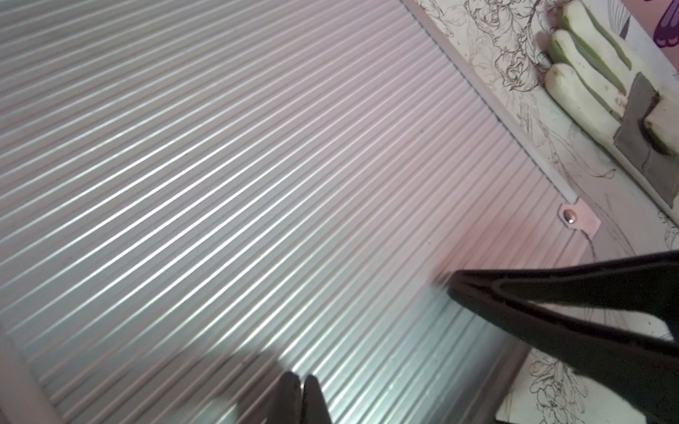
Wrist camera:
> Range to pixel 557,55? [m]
0.332 m
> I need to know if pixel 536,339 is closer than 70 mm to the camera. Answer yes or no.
no
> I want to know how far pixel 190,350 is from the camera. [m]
0.085 m
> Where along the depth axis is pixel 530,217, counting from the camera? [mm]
155 mm
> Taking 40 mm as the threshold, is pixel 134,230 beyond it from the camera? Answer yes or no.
yes
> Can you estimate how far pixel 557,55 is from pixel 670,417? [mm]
319 mm
